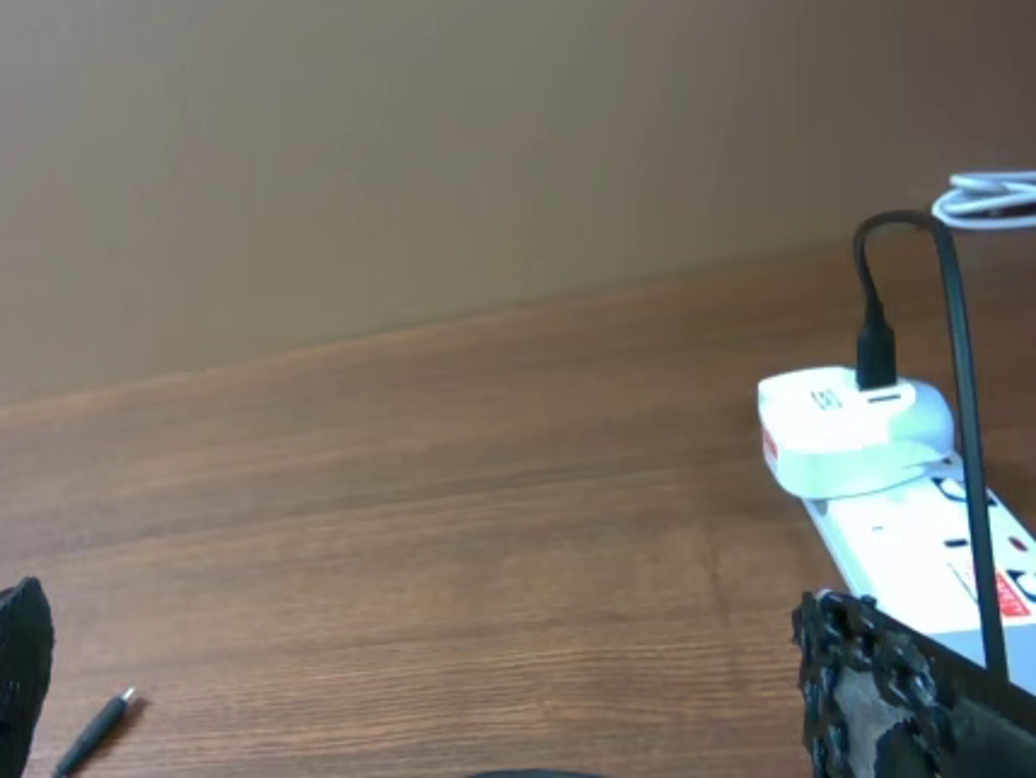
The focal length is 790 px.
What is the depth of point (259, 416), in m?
0.563
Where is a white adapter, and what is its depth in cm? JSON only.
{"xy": [858, 440], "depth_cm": 31.2}
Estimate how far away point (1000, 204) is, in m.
0.553
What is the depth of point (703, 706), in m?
0.281
